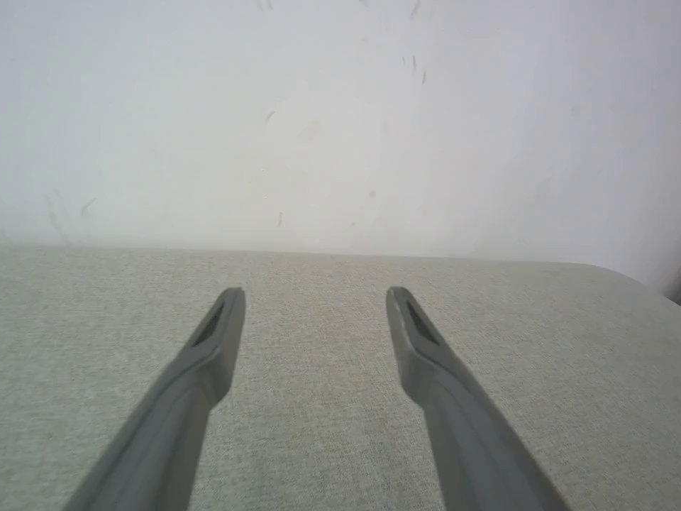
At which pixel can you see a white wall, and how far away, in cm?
[330,120], 42.9 cm

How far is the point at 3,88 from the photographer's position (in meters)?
0.324

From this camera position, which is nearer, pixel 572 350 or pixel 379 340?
pixel 379 340

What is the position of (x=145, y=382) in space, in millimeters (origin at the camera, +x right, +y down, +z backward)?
(-110, 72, -189)

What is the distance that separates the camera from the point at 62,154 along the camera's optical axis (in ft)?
1.198

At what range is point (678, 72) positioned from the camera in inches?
20.91

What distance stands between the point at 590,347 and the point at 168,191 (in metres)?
0.480

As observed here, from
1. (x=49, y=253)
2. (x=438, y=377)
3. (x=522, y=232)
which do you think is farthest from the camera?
(x=522, y=232)

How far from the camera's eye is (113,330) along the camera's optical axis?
221 mm

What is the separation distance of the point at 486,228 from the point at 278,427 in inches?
19.70

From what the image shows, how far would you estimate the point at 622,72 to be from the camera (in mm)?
507

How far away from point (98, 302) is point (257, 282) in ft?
0.401

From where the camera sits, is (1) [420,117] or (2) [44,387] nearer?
(2) [44,387]

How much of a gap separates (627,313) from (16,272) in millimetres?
616

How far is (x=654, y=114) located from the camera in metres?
0.560

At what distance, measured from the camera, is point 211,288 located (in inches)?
11.33

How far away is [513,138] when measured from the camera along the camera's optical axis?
0.513 m

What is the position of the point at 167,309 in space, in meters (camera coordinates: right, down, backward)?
(-0.128, 0.040, -0.250)
